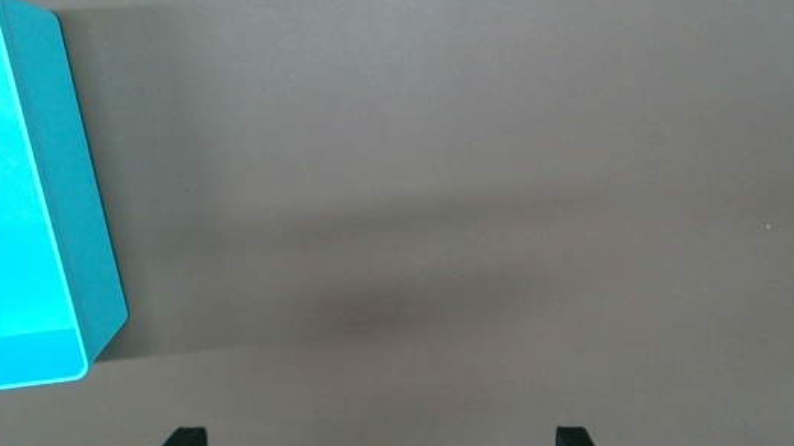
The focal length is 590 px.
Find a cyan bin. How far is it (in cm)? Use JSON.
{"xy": [26, 290], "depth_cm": 57.9}
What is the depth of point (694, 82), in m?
0.56
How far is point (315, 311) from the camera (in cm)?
59.5
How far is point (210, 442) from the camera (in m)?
0.62
